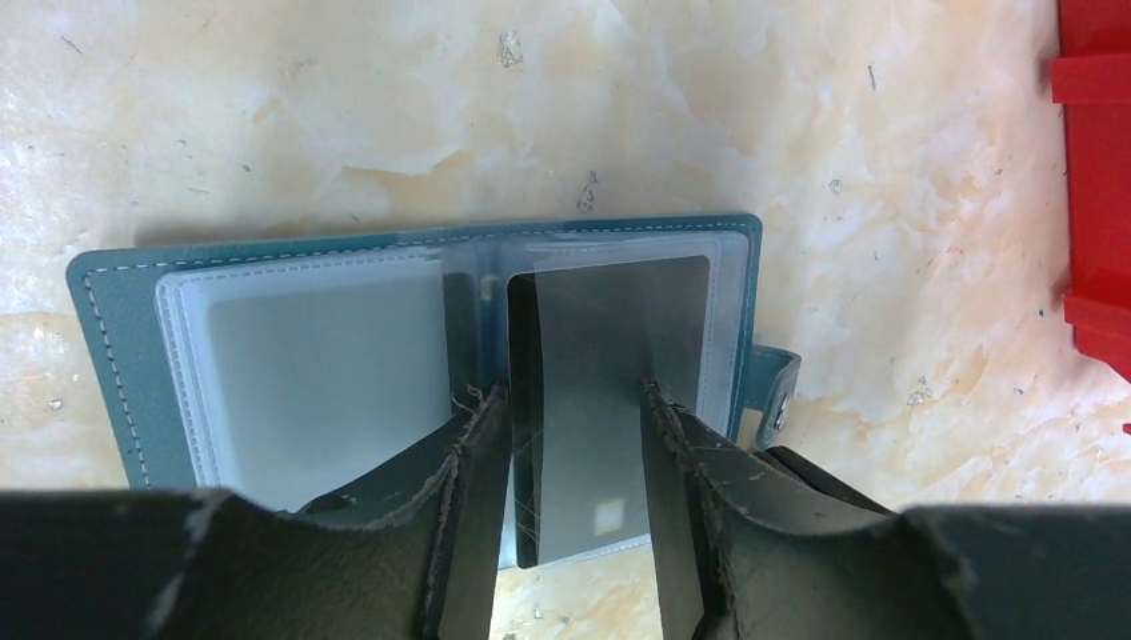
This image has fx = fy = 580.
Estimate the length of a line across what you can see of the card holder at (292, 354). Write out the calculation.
Real span ~ 17.5 cm
Opposite edges: (112, 421), (794, 376)
Span in the image = sqrt((794 - 112)**2 + (421 - 376)**2) = 683 px
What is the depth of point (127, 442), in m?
0.12
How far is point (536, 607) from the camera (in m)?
0.18
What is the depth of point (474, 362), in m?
0.14
